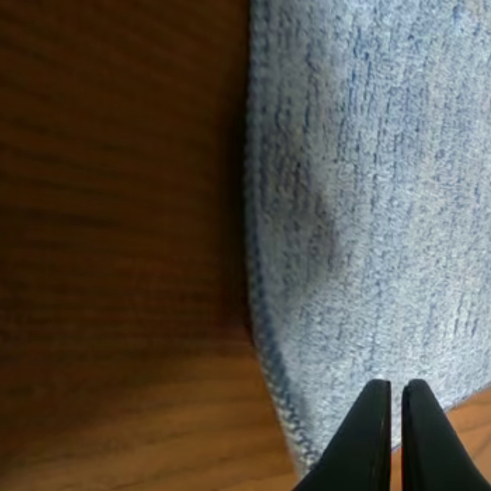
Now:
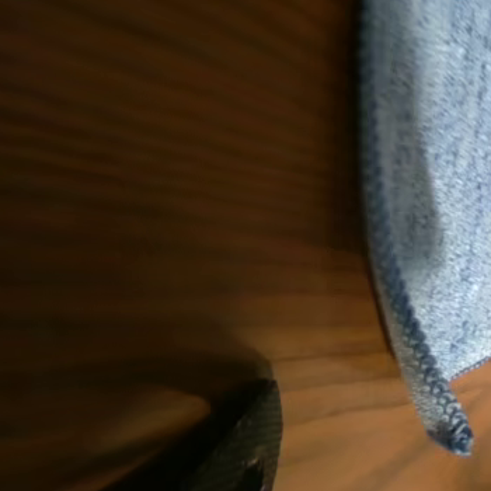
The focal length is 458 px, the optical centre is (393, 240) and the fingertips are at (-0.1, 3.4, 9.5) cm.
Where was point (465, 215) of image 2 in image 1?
[364, 309]
